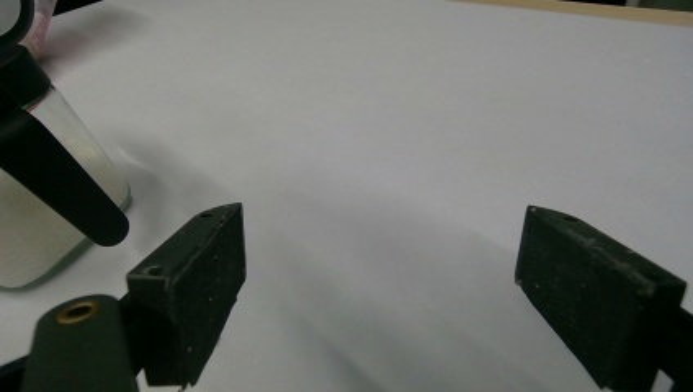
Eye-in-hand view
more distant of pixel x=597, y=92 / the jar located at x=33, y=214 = pixel x=597, y=92
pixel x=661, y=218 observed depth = 147 mm
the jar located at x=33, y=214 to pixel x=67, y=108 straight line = 48 mm
